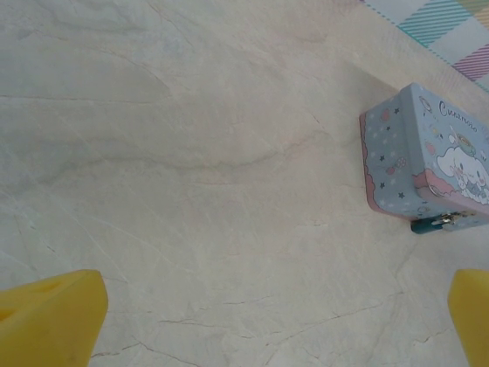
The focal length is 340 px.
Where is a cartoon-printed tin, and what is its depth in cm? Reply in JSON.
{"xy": [433, 170], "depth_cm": 32.7}
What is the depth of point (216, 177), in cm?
27.4
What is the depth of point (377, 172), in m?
0.370
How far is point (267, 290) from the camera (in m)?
0.266
